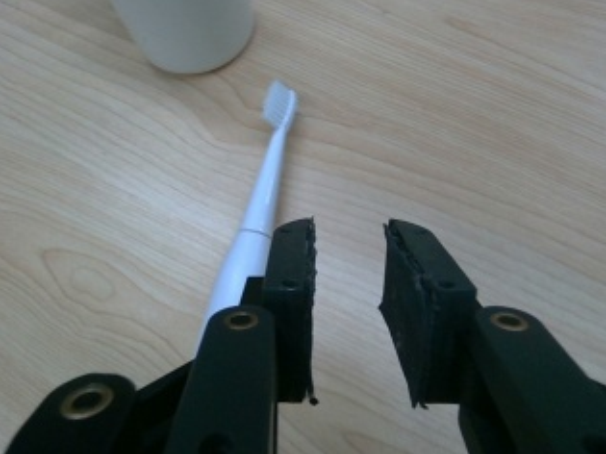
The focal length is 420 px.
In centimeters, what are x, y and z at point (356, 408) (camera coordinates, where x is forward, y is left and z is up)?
(17.0, -2.2, -7.4)

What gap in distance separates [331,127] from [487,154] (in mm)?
80

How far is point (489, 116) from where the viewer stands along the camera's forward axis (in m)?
0.215

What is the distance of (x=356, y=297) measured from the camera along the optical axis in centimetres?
18.6

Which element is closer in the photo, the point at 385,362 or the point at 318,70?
the point at 385,362

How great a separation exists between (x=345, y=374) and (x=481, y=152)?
127 millimetres

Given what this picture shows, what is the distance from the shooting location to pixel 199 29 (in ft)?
0.690

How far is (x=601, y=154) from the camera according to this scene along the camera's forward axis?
0.661 ft

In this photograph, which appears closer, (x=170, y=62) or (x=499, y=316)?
(x=499, y=316)

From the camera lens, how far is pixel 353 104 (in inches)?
8.83

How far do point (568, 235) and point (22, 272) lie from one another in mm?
259

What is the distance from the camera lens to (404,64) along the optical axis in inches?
9.11

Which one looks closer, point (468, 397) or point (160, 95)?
point (468, 397)

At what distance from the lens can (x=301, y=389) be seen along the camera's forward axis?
79mm

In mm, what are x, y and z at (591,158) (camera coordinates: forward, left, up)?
(201, -142, 34)

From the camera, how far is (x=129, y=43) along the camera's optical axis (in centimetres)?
25.4

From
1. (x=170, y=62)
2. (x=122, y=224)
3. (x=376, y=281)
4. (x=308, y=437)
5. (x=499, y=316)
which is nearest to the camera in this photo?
(x=499, y=316)

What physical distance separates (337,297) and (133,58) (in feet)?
0.610

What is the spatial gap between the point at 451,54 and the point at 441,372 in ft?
0.674

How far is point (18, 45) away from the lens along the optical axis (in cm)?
26.1

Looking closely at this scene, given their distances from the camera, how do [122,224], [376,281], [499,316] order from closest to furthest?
[499,316], [376,281], [122,224]

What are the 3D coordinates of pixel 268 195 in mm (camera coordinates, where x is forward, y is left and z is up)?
(198, 16, 15)

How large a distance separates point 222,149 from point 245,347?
0.558 feet
